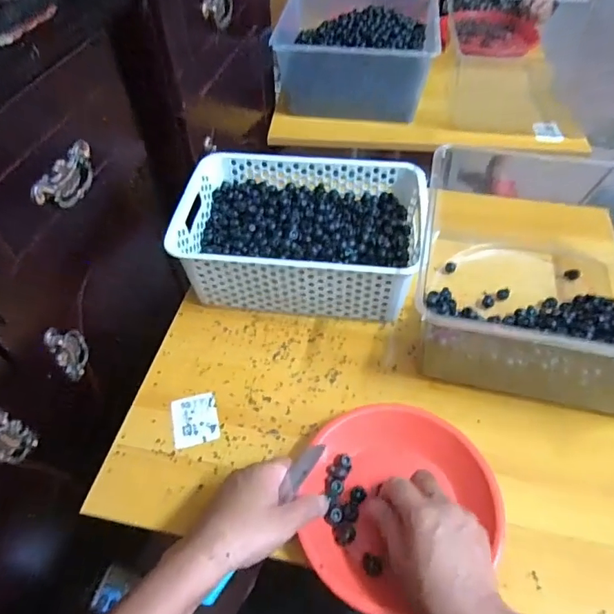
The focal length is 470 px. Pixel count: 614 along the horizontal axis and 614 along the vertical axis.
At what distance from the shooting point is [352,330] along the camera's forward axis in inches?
24.24

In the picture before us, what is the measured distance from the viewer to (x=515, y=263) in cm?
66.1

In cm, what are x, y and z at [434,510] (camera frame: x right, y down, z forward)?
(10.6, 16.8, 39.1)

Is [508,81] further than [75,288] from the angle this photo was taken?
Yes

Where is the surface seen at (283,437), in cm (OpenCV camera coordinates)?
(-2.6, 14.3, 52.3)

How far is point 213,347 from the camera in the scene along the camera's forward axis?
60.0 cm

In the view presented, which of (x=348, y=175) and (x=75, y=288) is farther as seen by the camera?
(x=348, y=175)

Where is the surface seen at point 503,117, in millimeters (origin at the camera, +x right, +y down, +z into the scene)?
(463, -445, 1115)

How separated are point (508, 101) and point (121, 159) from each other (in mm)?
919

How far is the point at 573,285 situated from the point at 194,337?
52.0cm

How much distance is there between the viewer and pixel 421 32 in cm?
97.5

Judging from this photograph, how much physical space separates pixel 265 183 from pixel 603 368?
0.48 meters

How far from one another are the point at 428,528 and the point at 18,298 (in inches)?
17.23

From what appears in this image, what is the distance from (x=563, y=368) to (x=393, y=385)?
7.07 inches

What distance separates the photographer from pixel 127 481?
49.6 centimetres

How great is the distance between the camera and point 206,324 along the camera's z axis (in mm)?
625

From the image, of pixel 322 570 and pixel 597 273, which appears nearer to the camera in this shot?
pixel 322 570

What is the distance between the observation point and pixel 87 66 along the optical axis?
0.48 metres

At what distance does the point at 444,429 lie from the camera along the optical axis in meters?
0.49

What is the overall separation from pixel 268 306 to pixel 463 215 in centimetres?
31.7

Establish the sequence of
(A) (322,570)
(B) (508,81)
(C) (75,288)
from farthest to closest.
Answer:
(B) (508,81), (C) (75,288), (A) (322,570)

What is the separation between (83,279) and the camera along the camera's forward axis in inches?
21.94

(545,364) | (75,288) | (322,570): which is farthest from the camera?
(75,288)
